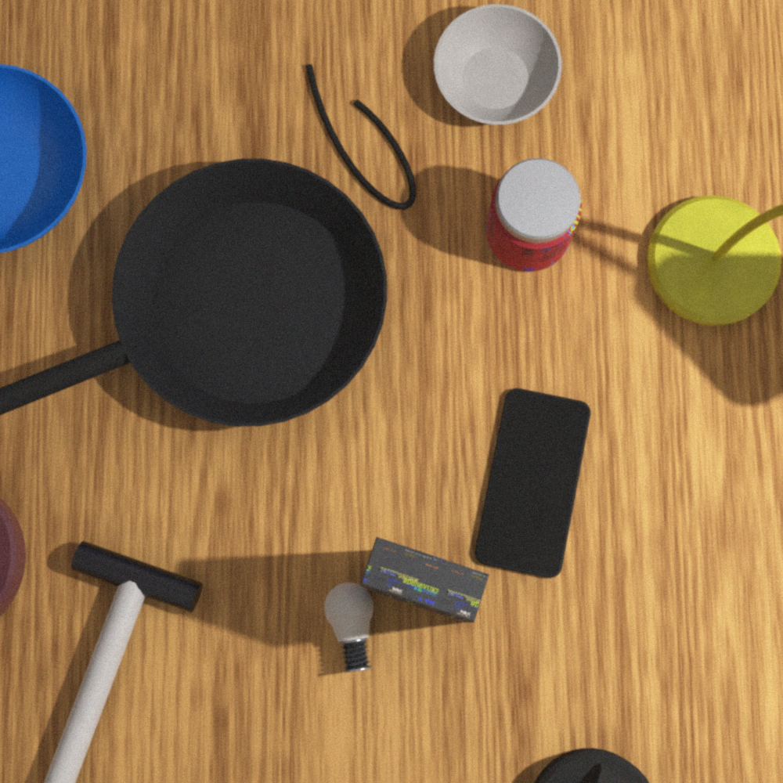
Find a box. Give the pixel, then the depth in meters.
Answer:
(424, 580), 0.987 meters

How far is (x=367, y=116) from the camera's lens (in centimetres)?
123.0

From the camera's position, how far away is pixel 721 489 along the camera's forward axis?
1171 millimetres

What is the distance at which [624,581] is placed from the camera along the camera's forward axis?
3.801ft

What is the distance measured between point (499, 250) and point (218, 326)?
0.26 metres

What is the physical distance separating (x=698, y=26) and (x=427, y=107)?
265mm

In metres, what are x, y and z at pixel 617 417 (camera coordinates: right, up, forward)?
(0.200, -0.023, 1.183)

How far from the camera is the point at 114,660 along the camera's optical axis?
3.712 ft

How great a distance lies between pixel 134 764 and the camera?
1.14 meters

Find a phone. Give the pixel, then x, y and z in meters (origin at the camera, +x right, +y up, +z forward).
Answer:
(532,483), at (0.123, -0.080, 1.166)

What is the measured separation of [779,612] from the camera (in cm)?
115.2

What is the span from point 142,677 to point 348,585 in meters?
0.20

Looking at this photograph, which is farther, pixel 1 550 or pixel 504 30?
pixel 504 30

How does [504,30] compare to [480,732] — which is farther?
[504,30]

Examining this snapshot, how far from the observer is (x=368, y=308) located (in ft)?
3.87

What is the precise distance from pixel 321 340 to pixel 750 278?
0.39 metres

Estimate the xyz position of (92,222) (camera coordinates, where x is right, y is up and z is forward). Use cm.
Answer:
(-27.3, 15.4, 122.0)

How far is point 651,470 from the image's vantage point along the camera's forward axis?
1175 mm
